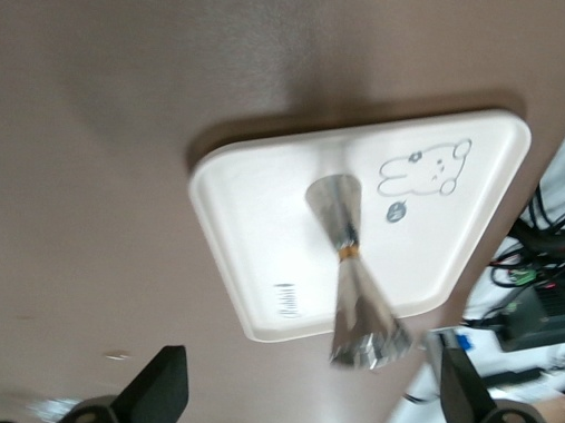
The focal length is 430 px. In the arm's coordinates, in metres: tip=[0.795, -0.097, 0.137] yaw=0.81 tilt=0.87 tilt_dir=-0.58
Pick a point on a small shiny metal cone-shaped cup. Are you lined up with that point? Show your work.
Small shiny metal cone-shaped cup: at (371, 338)
Spot straight below the gripper: (267, 126)
Offset right in the picture ≈ 0.031 m
Offset up in the picture ≈ -0.049 m
Picture right, in the arm's axes = (cos(yaw), sin(yaw)) = (cos(0.81), sin(0.81)) = (0.689, 0.724)
Picture up, in the arm's axes = (-sin(yaw), cos(yaw)) = (-0.724, 0.689)
Move = offset right · picture right + offset up · picture up = 0.031 · (0.689, 0.724) + (-0.049) · (-0.724, 0.689) = (0.057, -0.011) m
Target = tip + move = (0.795, -0.097) + (0.057, -0.011) = (0.852, -0.108) m
Length of the move = √(0.057² + (-0.011)²) = 0.058 m
Lined up (within 0.02 m)? 0.058 ≥ 0.02, so no
